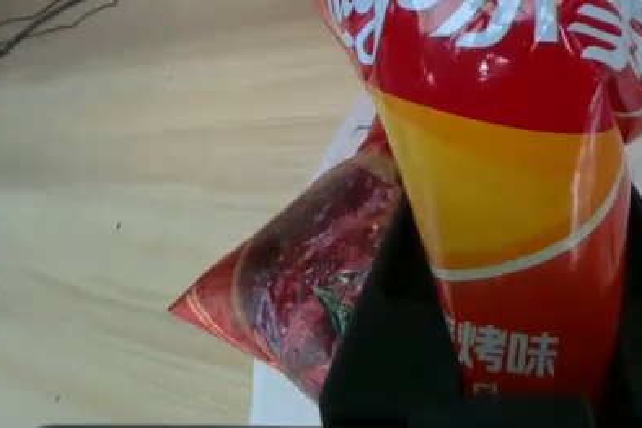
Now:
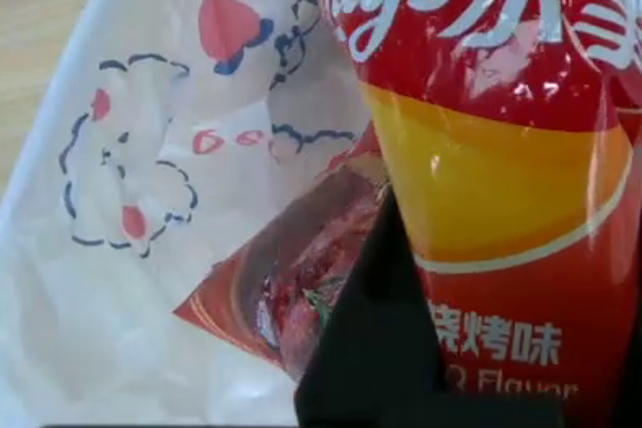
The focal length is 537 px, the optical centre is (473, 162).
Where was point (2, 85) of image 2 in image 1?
[215, 107]
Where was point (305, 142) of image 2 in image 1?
hidden
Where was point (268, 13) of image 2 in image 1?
hidden
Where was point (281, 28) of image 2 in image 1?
hidden
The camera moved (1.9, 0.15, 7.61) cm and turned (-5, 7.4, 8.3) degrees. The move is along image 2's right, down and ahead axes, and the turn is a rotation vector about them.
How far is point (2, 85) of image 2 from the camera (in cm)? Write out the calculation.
In image 1: (215, 107)
Lens distortion: small
Corrected for the turn = (215, 107) rotated by (5, -7.4, -8.3) degrees = (111, 100)
Parallax in x = 111 - 2 = 109 px
Pixels from centre = 111 - 473 = -362 px
Depth = (focal length * move right - pixels from centre * move ahead) / parallax = (537 * 1.9 - (-362) * 7.61) / 109 = (1020.3 - (-2754.82)) / 109 = 3775.12 / 109 = 34.6 cm
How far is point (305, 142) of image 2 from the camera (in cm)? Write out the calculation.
In image 1: hidden, so can't triangulate
Depth: about 21.5 cm
